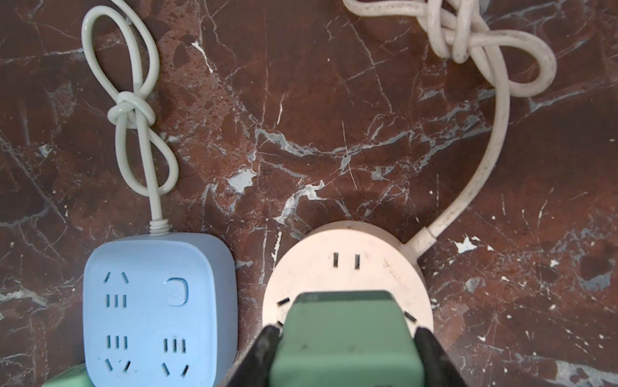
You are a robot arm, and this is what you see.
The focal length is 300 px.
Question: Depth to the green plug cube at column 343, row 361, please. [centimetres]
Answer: 7.8 cm

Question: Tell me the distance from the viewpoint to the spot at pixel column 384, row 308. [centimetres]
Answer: 10.3 cm

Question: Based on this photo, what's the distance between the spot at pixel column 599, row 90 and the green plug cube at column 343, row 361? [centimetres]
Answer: 20.7 cm

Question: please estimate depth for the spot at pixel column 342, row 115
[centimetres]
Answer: 20.0 cm

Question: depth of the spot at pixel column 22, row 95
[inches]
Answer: 10.7 in

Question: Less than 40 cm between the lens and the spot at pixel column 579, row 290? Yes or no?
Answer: yes

